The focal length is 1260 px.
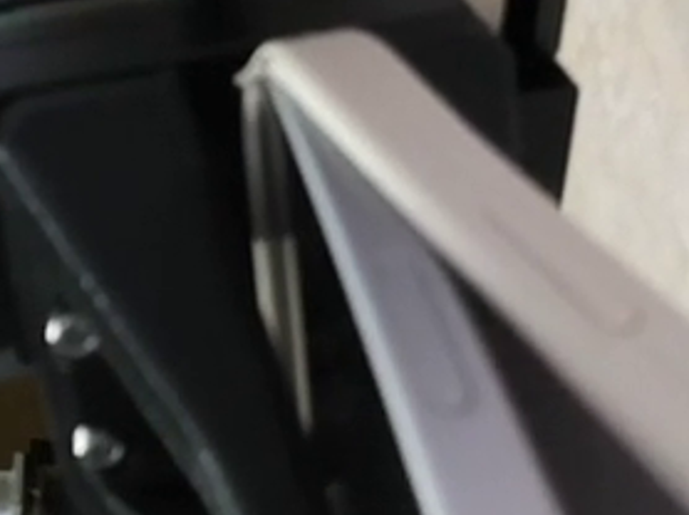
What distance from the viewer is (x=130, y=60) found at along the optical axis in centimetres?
14.4

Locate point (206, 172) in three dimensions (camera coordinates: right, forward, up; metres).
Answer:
(-0.015, 0.136, 0.009)

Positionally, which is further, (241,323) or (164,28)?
(164,28)

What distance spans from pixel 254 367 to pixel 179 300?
0.01 m

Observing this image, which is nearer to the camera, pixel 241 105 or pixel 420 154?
pixel 420 154

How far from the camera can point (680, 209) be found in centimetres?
30.7

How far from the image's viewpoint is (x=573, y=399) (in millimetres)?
84

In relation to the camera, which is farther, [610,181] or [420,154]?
[610,181]

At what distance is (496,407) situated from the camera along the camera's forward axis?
0.287 ft

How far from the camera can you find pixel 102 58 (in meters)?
0.14

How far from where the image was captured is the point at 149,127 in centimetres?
13.8

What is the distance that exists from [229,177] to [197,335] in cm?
2.6

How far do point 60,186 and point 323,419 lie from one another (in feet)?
0.12

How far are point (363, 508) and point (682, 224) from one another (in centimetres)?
20.5

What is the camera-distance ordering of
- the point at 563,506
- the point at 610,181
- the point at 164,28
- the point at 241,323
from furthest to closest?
the point at 610,181
the point at 164,28
the point at 241,323
the point at 563,506

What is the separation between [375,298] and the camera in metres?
0.10

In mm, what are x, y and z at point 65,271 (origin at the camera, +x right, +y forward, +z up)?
(-30, 133, -1)

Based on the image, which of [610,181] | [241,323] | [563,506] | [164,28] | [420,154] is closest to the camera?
[563,506]

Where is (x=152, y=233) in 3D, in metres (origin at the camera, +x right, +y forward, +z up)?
(-0.020, 0.132, 0.002)

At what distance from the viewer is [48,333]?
0.15 meters

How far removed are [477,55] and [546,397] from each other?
71 millimetres

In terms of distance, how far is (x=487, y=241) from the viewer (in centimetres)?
9.7
